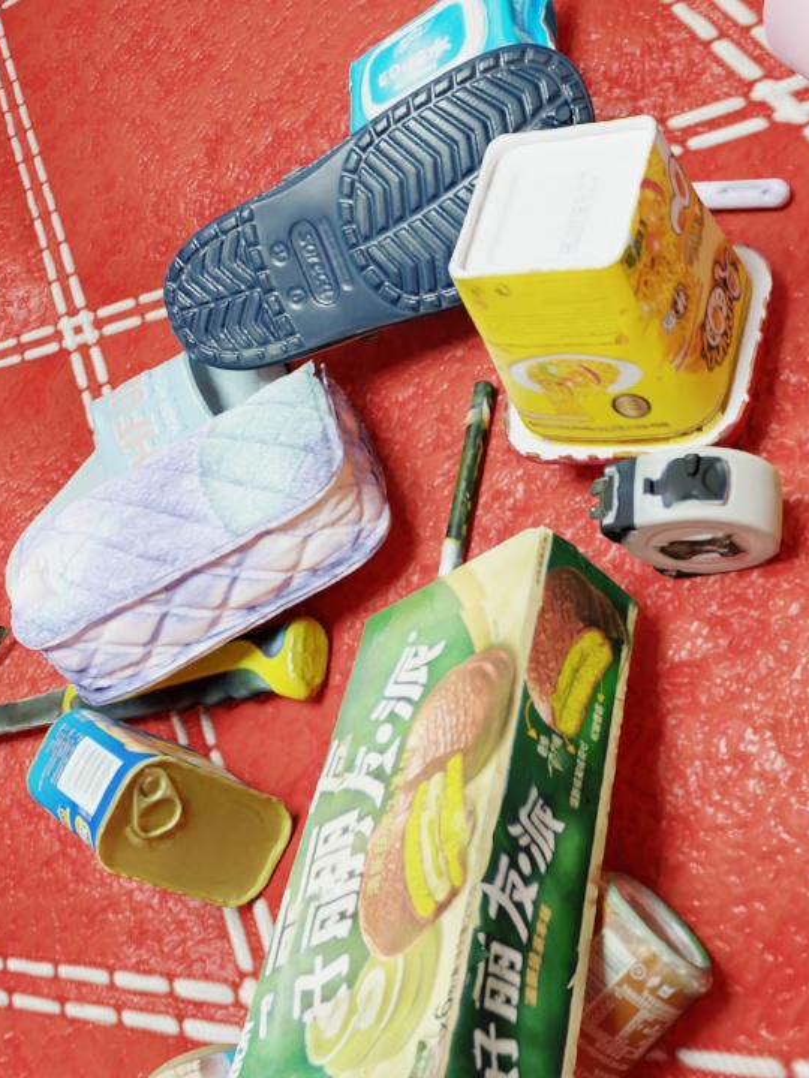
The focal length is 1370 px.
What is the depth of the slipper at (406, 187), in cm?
72.2
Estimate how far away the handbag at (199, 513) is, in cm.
71.0
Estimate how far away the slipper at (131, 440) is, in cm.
81.6
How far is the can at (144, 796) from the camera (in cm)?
66.1
